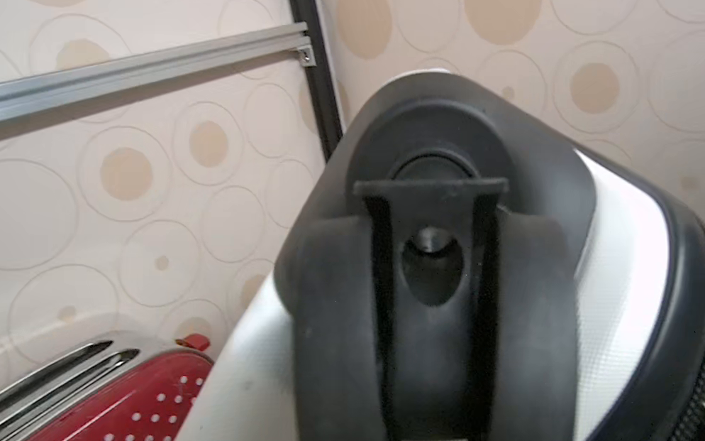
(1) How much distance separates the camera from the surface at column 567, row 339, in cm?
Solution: 6.3
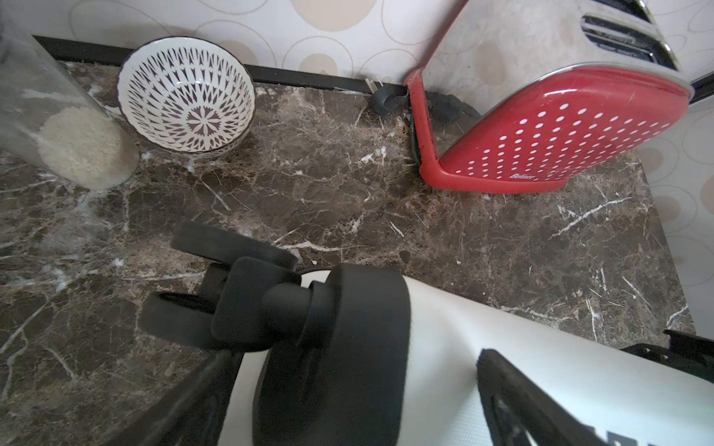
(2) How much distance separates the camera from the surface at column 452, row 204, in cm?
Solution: 37.5
